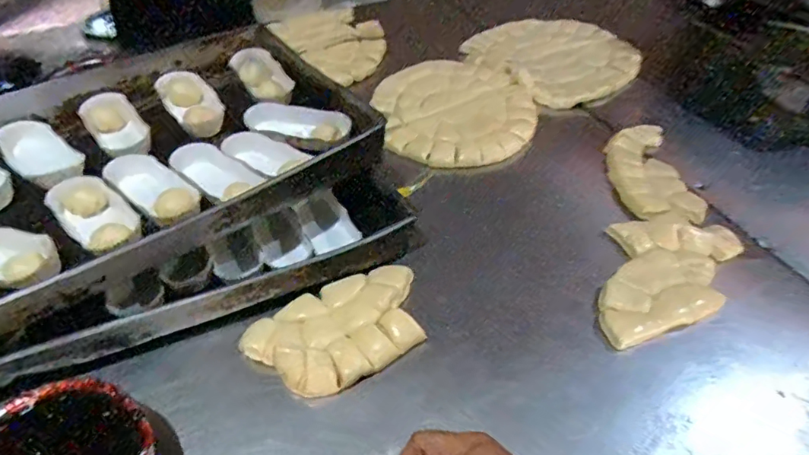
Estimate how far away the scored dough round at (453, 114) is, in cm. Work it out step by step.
Opposite edges: (370, 104), (536, 104)
True size ≈ 29.9 cm
Size in pixels = 536 − 370 = 166 px
Focal length ≈ 500 px
Depth = focal length × true size / size in pixels = 500 × 29.9 / 166 = 90.1 cm
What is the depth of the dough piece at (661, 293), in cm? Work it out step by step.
Opposite edges: (597, 314), (715, 269)
True size ≈ 15.9 cm
Size in pixels = √((715 − 597)² + (314 − 269)²) = 126 px
Depth = focal length × true size / size in pixels = 500 × 15.9 / 126 = 63.1 cm
